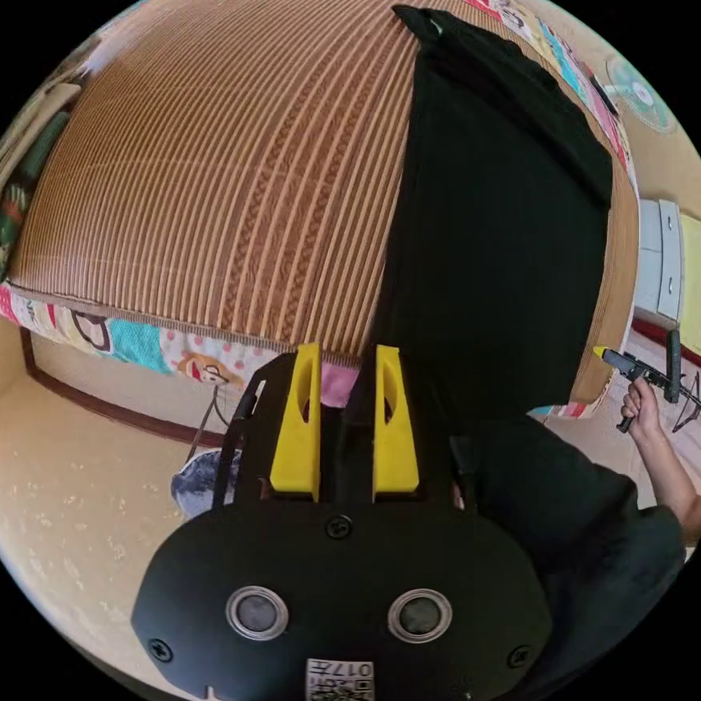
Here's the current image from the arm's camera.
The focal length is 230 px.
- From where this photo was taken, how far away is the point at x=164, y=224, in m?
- 0.123 m
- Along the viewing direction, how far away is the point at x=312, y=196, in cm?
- 14.4 cm
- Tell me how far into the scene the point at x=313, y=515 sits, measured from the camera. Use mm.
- 48 mm
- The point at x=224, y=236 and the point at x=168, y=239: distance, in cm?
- 5.0 cm
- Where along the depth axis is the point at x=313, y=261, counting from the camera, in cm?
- 16.1 cm
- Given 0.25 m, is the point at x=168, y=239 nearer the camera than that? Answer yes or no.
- yes
